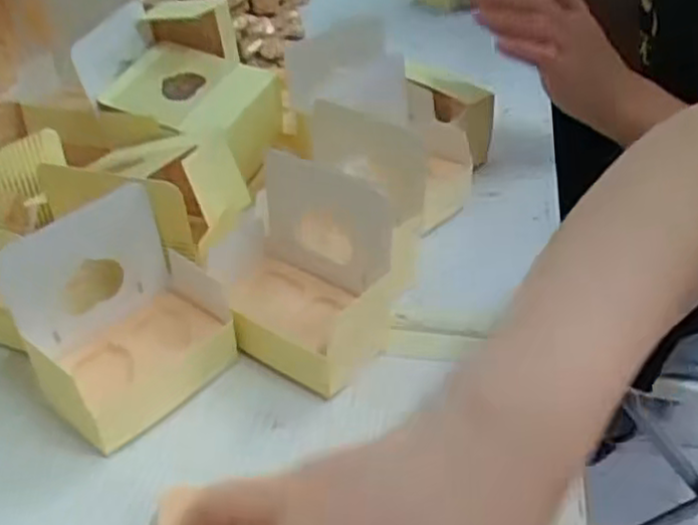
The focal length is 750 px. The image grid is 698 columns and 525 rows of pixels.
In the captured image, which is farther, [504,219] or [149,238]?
[504,219]

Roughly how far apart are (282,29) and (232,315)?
491mm

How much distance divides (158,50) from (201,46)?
0.035m

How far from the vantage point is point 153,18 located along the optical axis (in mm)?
598

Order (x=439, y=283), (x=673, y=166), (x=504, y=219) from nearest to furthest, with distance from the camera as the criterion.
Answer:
(x=673, y=166), (x=439, y=283), (x=504, y=219)

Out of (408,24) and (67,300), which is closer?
(67,300)

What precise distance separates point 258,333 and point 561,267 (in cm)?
19.7

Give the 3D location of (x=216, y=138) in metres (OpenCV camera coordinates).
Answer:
(-0.092, -0.086, 0.521)

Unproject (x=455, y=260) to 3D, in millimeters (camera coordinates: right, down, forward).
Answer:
(75, -1, 530)

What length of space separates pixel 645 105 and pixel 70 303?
447 millimetres

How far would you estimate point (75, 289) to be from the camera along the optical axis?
1.371 ft

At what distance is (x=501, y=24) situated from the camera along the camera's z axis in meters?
0.549

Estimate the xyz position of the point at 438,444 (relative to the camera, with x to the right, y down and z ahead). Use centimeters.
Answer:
(3.0, 6.0, 24.9)

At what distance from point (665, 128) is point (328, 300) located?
20.7 cm

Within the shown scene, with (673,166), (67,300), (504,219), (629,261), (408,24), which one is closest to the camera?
(629,261)

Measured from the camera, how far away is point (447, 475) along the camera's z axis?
242 mm

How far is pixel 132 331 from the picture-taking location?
0.435 metres

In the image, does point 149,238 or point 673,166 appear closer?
point 673,166

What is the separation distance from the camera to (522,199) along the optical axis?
58.7 cm

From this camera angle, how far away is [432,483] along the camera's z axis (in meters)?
0.240

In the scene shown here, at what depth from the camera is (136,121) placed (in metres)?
0.551

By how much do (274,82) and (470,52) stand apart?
0.949 feet

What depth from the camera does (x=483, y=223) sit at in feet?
1.846
